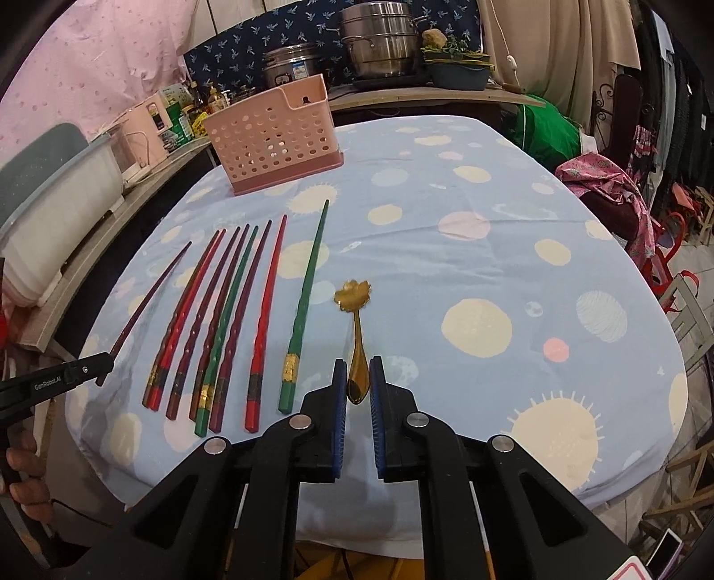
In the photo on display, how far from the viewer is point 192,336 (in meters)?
0.21

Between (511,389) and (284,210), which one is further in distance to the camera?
(284,210)

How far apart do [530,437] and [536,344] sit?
0.202 ft

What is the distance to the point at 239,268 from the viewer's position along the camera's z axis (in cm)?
25.6

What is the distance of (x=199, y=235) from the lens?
337mm

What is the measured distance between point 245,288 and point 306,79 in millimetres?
330

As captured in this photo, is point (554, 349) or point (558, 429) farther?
point (554, 349)

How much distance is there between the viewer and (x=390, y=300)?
0.20 meters

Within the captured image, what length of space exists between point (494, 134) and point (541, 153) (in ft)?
1.97

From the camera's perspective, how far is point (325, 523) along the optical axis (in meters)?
0.11

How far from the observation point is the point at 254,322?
21.0cm

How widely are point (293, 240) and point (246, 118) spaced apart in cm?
21.4

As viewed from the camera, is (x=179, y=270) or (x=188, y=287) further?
(x=179, y=270)

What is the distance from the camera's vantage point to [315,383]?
167 millimetres

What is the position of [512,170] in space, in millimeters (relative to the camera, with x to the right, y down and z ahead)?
(203, -171, 295)

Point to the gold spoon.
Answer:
(359, 366)

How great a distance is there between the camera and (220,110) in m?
0.28

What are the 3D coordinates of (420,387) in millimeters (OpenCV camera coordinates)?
(35, 50, 152)
